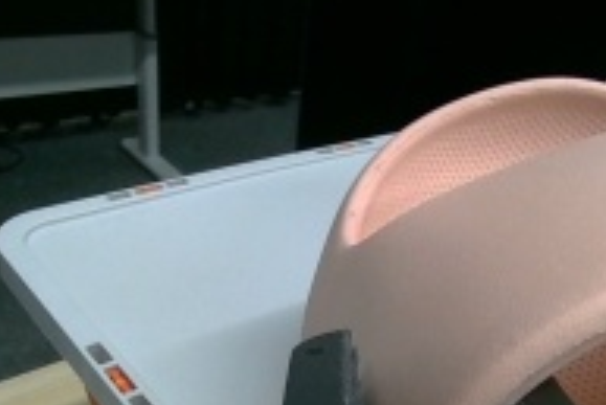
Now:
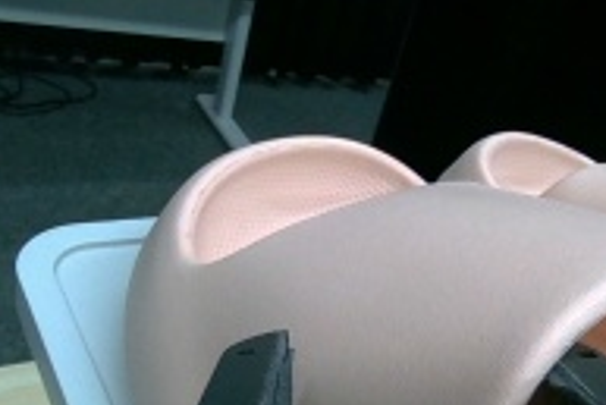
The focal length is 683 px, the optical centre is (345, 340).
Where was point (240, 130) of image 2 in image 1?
[170, 165]
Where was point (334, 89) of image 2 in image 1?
[252, 108]
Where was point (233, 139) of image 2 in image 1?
[164, 175]
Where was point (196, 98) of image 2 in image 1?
[121, 144]
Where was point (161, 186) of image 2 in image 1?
hidden
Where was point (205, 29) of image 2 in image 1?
[115, 76]
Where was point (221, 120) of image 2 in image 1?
[149, 160]
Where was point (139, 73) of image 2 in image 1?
[61, 131]
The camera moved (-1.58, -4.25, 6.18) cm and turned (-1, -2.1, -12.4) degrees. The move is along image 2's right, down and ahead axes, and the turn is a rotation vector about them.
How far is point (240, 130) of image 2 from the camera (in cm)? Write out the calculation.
Match in image 1: (170, 165)
Lens distortion: small
Without the rotation = (170, 165) rotated by (1, 2.1, 12.4) degrees = (238, 123)
Parallax in y = 123 - 130 = -7 px, too small to triangulate
Estimated depth ≈ 201.3 cm
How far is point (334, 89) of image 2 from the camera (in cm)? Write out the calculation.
Match in image 1: (252, 108)
Lens distortion: small
Without the rotation = (252, 108) rotated by (1, 2.1, 12.4) degrees = (330, 83)
Parallax in y = 83 - 89 = -6 px, too small to triangulate
Estimated depth ≈ 252.6 cm
